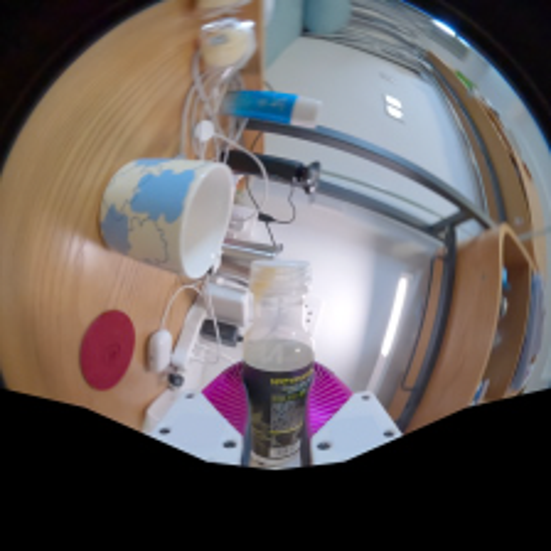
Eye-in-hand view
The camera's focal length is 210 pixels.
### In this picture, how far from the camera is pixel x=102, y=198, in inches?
The depth is 4.3 in.

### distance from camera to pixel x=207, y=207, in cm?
Pixel x=207, y=207 sits about 16.9 cm away.

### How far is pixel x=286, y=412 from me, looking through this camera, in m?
The camera is 0.103 m from pixel x=286, y=412.

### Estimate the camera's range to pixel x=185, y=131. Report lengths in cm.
I'd estimate 17.8 cm.

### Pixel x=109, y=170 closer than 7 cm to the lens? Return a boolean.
false

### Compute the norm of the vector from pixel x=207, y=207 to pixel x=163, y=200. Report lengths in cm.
7.0 cm

